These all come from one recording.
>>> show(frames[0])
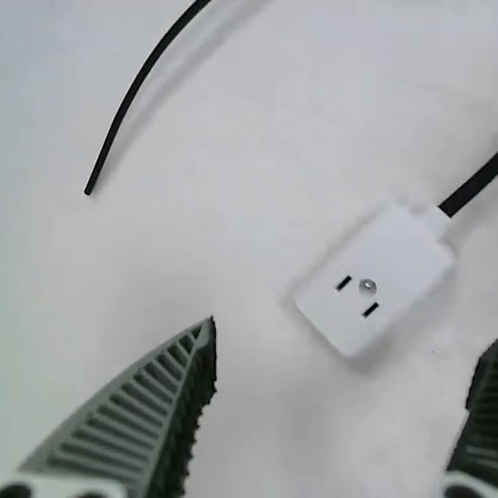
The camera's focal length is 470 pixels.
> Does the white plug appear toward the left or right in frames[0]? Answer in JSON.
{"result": "right"}
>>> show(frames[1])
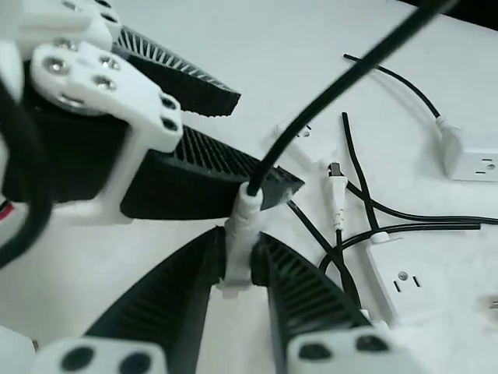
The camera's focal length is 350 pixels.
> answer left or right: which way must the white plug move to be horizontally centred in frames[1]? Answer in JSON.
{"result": "left"}
